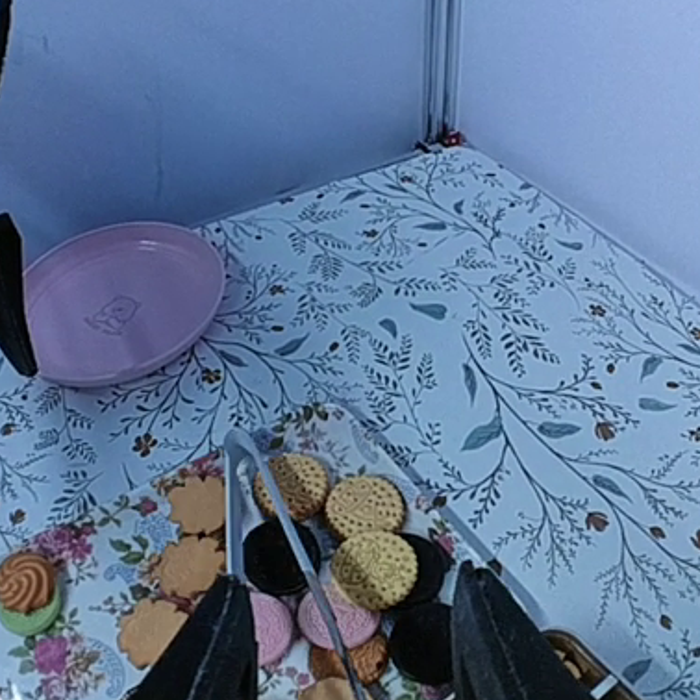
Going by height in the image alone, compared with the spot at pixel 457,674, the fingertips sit higher.
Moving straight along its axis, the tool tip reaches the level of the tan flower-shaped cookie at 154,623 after 0.127 metres.
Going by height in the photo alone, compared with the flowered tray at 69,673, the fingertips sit higher.
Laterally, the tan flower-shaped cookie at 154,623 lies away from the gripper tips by 0.104 metres left.
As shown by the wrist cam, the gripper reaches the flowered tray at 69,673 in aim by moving down.
